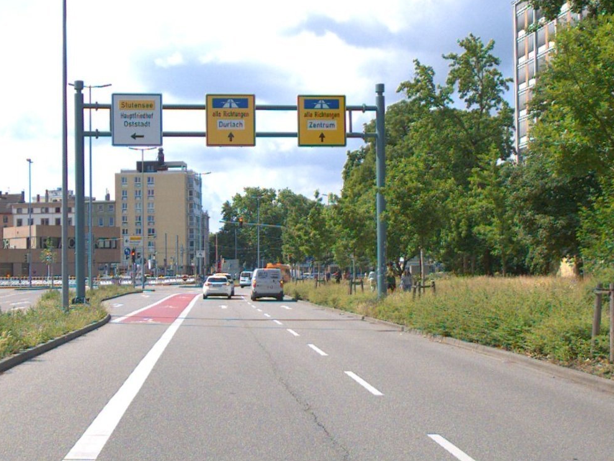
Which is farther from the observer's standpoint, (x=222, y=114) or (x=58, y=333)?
(x=222, y=114)

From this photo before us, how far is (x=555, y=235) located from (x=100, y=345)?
33722mm

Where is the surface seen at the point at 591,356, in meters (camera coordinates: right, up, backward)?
(4.28, -1.81, -15.35)

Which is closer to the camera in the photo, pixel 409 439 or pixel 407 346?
pixel 409 439

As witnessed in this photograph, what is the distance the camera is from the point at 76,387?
12.4 m

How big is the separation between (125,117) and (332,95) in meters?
7.44

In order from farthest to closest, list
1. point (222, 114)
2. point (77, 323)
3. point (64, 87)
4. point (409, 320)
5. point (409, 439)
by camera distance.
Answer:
point (222, 114) → point (64, 87) → point (409, 320) → point (77, 323) → point (409, 439)

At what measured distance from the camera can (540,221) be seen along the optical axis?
161 feet

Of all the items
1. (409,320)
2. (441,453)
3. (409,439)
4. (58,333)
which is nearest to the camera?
(441,453)

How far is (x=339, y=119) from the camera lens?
36.1 m

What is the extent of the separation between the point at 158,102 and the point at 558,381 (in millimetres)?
23487

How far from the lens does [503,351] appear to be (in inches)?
703

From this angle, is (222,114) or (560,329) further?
(222,114)

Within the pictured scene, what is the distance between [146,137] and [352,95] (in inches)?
292

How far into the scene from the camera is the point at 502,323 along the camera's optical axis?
60.7 ft

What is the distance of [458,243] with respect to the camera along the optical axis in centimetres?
6439

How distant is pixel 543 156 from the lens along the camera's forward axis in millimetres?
15237

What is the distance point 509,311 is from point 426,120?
49272 mm

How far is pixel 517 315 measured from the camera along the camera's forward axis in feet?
60.8

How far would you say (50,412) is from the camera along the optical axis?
10.2m

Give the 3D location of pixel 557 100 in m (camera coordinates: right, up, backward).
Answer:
(3.69, 1.82, -15.14)

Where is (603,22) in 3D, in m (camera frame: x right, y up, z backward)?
(4.33, 2.90, -15.14)

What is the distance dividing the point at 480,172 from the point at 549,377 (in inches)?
1724
